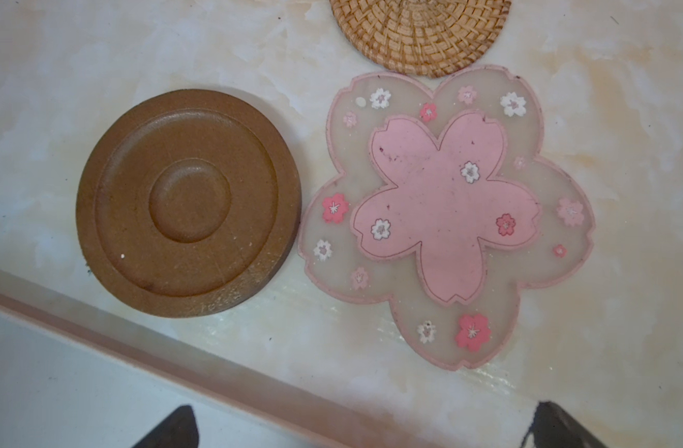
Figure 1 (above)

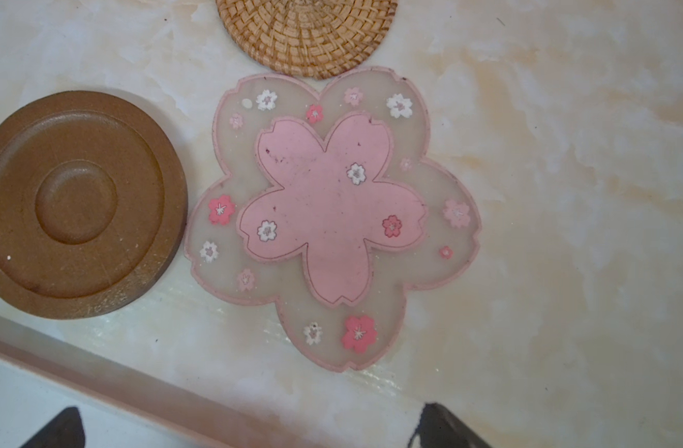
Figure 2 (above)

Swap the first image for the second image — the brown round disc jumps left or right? Left
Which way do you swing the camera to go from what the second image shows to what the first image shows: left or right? Left
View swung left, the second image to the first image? Yes
